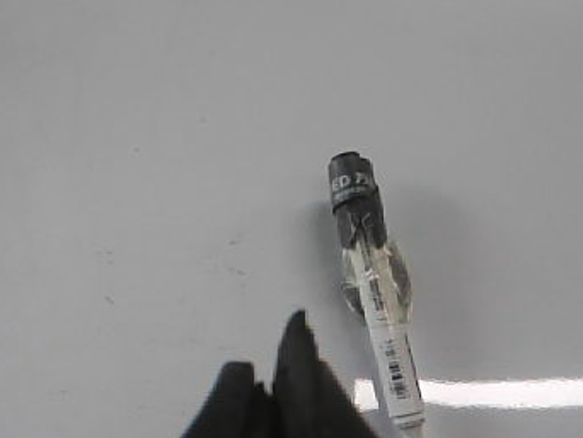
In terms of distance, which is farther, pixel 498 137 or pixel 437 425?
pixel 498 137

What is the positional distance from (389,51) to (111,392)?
7.97 inches

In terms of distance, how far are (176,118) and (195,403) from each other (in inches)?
5.15

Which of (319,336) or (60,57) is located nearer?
(319,336)

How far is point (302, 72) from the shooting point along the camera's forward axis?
1.303 ft

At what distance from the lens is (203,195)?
382 millimetres

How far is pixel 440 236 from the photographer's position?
377 mm

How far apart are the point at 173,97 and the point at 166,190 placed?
4.5cm

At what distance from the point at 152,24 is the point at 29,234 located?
0.379 feet

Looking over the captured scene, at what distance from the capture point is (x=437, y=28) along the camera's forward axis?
0.403m

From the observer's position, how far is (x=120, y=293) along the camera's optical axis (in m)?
0.370

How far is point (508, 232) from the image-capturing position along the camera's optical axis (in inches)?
14.84

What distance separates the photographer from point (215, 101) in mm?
393

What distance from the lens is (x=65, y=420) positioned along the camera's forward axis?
1.166 ft

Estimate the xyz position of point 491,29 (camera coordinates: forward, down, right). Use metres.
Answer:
(0.403, -0.090, 0.096)

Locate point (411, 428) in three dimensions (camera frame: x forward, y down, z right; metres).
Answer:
(0.340, 0.085, 0.049)

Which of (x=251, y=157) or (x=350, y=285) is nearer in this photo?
(x=350, y=285)

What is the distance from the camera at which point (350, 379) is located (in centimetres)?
36.1

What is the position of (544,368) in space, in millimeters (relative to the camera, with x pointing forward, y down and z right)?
(361, 64, 109)

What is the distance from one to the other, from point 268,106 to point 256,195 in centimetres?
4.4

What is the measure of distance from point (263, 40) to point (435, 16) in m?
0.084
